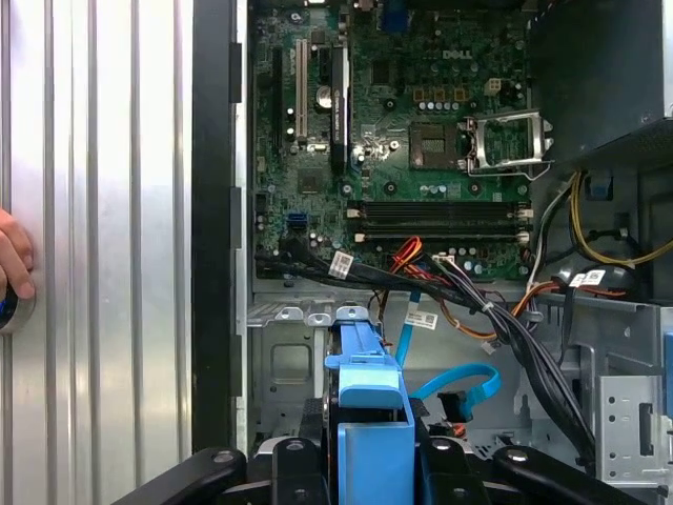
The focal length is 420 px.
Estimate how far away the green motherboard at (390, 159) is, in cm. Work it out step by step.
Real span ≈ 20.8 cm
Edges: (388, 263), (393, 33)
Span in the image = √((393 - 388)² + (263 - 33)²) = 230 px
Distance from the camera = focal length × real span / span in the image = 420 × 20.8 / 230 = 38.0 cm
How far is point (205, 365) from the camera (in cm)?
20.9
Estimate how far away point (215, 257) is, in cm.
21.1
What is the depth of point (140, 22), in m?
0.388
